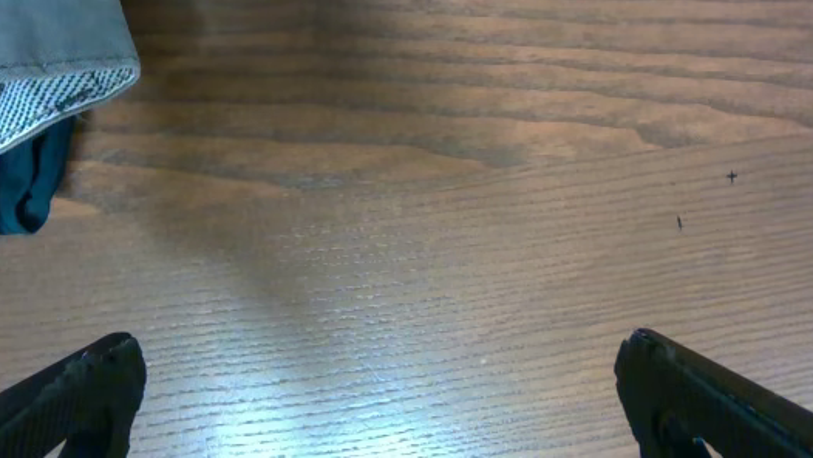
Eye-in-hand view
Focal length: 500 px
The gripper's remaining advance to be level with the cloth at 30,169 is 7.5 centimeters.
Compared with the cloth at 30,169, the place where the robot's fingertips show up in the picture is lower.
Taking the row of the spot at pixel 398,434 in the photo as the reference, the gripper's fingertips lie above it.
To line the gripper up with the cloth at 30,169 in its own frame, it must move 0.4 centimeters up.
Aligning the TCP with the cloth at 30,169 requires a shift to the left.
